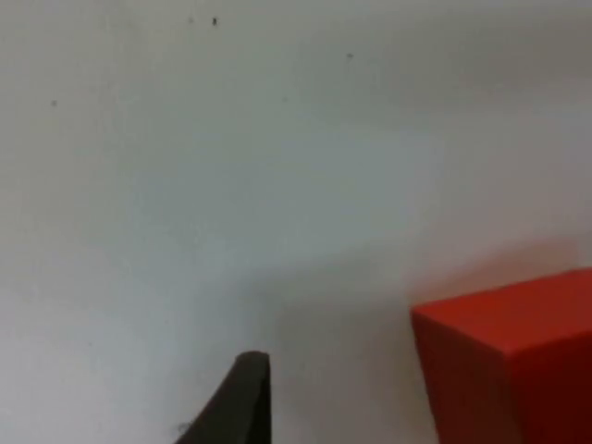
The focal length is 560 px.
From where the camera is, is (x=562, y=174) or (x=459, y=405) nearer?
(x=459, y=405)

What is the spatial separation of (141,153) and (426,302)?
3.13 inches

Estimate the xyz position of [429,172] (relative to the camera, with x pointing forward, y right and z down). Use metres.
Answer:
(0.144, 0.034, -0.017)

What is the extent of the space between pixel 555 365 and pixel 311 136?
2.98 inches

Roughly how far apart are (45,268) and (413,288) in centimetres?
8.9

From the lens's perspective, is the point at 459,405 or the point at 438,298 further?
the point at 438,298

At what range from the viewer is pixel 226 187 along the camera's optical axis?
138 mm

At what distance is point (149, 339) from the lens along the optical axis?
0.446 feet

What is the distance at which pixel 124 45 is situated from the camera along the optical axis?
0.442ft

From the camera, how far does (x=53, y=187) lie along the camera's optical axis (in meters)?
0.133

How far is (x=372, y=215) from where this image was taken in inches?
5.60

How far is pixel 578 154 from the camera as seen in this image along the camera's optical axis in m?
0.149

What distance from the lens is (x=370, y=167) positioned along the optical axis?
142 mm

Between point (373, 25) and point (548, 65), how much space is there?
47 millimetres

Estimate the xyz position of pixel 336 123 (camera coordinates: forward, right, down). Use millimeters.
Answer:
(141, 10, -29)

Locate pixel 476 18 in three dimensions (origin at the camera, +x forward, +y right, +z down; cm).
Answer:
(14.5, 4.6, -5.6)

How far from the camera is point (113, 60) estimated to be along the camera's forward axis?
0.135 meters

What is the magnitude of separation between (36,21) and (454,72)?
10.2 cm

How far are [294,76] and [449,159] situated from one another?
0.044m

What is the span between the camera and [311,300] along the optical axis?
0.461 feet
